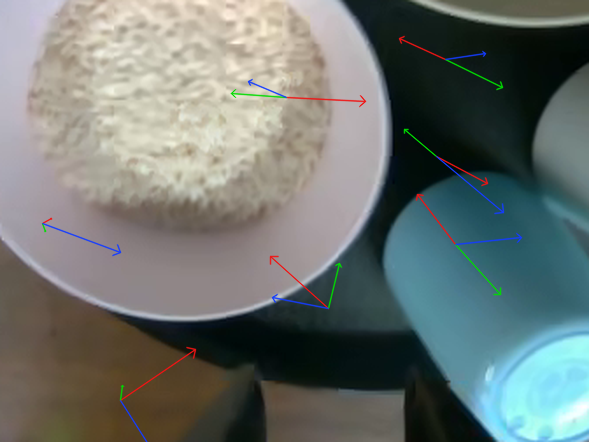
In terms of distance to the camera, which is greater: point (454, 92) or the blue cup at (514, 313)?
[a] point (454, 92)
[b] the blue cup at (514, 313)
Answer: [a]
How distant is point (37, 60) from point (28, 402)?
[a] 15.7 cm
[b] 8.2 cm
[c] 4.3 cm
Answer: [a]
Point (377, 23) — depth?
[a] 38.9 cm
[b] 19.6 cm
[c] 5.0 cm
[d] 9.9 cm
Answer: [b]
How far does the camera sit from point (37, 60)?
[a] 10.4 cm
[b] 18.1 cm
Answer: [b]
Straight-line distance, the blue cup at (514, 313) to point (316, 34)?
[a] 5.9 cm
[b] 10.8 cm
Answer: [b]
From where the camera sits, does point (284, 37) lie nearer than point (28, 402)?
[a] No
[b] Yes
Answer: [b]
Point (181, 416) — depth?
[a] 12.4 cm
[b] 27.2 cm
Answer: [b]
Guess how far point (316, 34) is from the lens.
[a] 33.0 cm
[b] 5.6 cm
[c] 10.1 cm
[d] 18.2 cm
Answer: [d]
